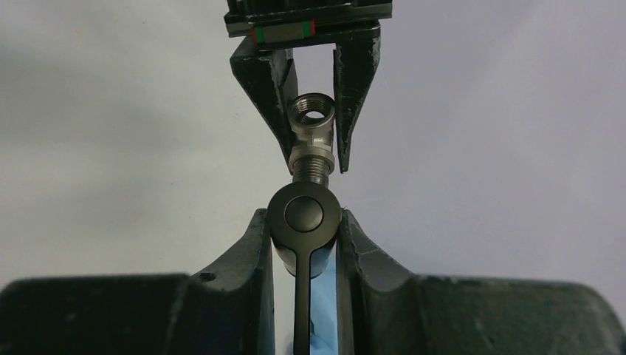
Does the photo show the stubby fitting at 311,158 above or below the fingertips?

above

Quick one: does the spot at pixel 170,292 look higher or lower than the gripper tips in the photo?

lower

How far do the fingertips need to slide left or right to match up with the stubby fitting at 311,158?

0.2 cm right

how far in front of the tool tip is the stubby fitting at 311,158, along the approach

3.4 cm

